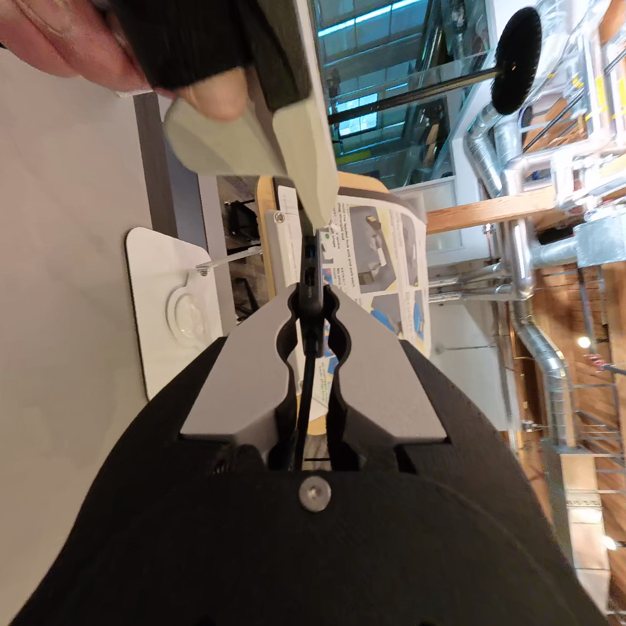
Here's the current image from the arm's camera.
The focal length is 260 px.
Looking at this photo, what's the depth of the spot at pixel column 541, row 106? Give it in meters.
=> 3.049 m
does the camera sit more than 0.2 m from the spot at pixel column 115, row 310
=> Yes
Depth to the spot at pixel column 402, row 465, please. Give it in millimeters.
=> 61 mm
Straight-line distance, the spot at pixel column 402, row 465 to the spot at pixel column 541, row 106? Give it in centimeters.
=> 466.8 cm
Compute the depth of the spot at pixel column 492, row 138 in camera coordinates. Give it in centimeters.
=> 308.4 cm
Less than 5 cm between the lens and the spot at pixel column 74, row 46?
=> No
